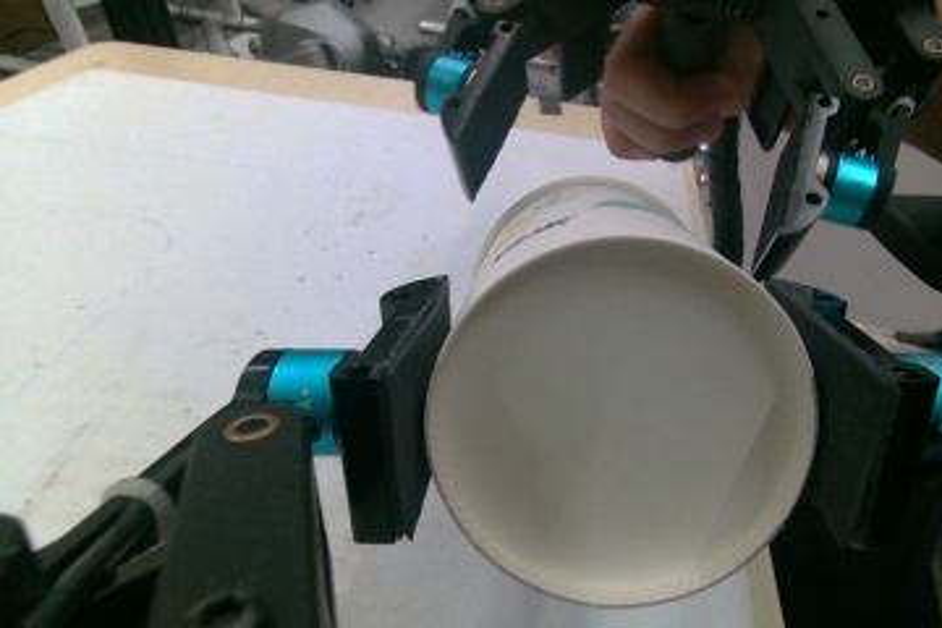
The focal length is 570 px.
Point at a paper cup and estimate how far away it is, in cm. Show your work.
Pixel: (621, 406)
Endpoints: (452, 333), (805, 478)
Span in the image = sqrt((805 - 452)**2 + (478 - 333)**2) = 382 px
Real span ~ 5.4 cm
Depth = focal length * real span / span in the image = 570 * 5.4 / 382 = 8.1 cm
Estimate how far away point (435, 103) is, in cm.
14.9
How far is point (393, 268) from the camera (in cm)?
32.0
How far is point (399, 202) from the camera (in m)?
0.371
